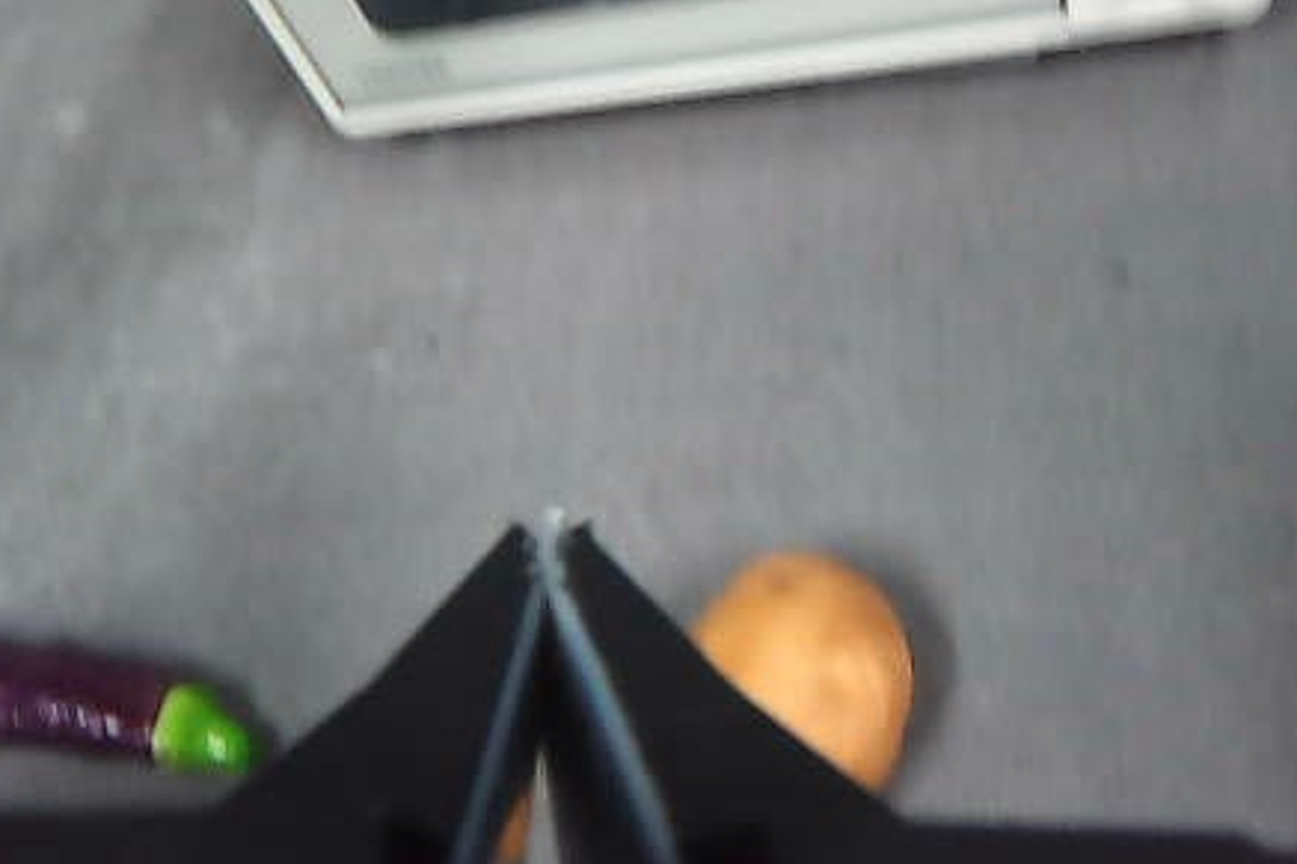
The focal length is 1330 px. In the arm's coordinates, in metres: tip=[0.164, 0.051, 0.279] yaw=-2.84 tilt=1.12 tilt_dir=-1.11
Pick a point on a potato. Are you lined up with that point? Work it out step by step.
Potato: pixel (808, 639)
Spot straight below the gripper: below the image
Gap right in the image ≈ 0.003 m
Gap up in the image ≈ 0.094 m
Image right, in the arm's axes = (cos(yaw), sin(yaw)) = (cos(-2.84), sin(-2.84)) = (-0.955, -0.297)
Image up, in the arm's axes = (-sin(yaw), cos(yaw)) = (0.297, -0.955)
Move = gap right × image right + gap up × image up = 0.003 × (-0.955, -0.297) + 0.094 × (0.297, -0.955) = (0.025, -0.091) m
Goal = tip + move = (0.164, 0.051) + (0.025, -0.091) = (0.189, -0.040) m
Distance to move = √(0.025² + (-0.091)²) = 0.094 m
Lined up (within 0.02 m)? 0.094 ≥ 0.02, so no
